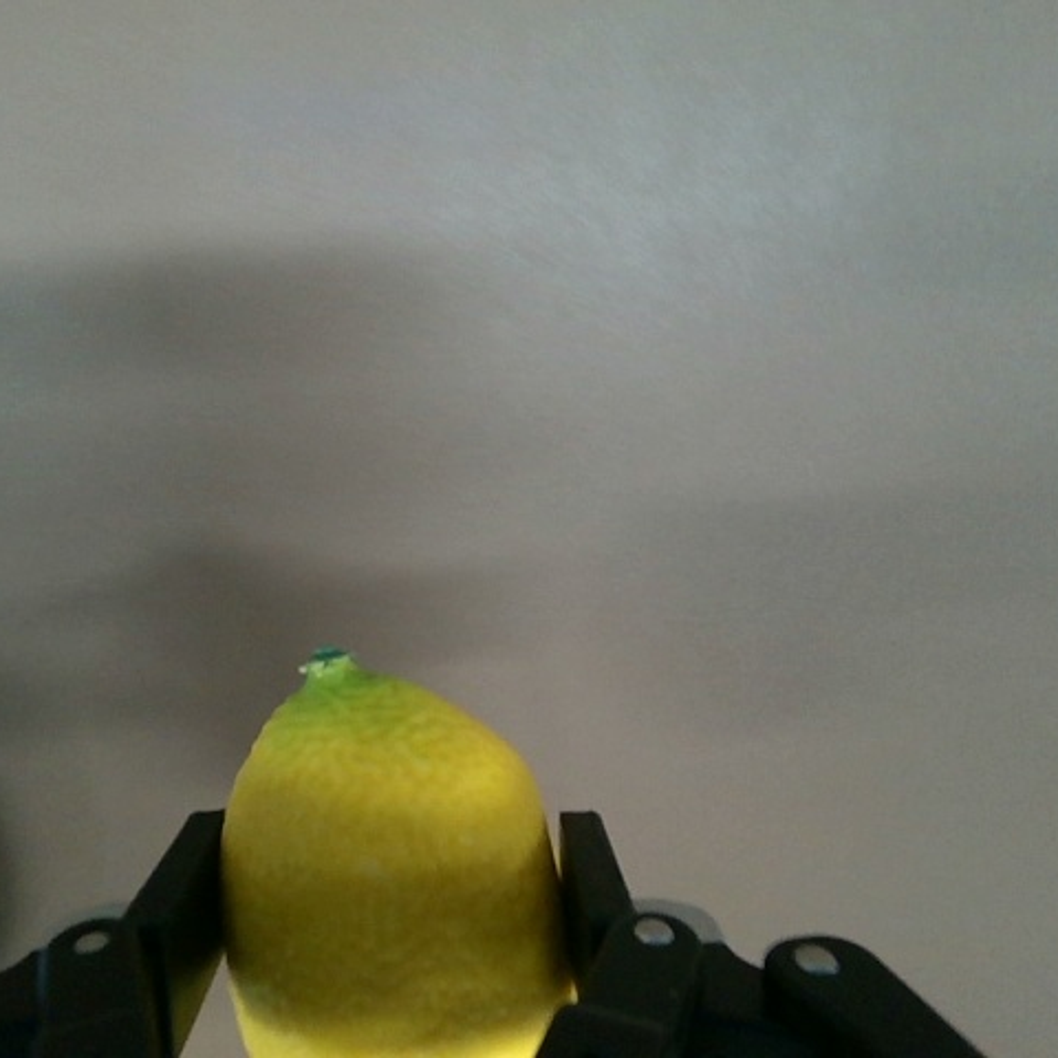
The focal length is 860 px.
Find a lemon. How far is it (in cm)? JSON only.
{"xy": [391, 882], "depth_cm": 12.3}
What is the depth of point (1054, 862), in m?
0.325
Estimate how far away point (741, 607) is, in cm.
28.8
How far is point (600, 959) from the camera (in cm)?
10.7
